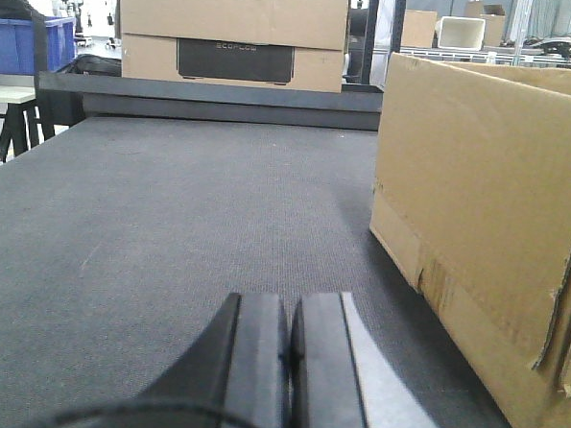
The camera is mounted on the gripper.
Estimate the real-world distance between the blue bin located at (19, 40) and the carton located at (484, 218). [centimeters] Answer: ~158.7 centimeters
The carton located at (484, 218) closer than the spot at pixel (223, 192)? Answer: Yep
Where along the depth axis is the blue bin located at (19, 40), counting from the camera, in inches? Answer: Estimated at 57.3 inches.
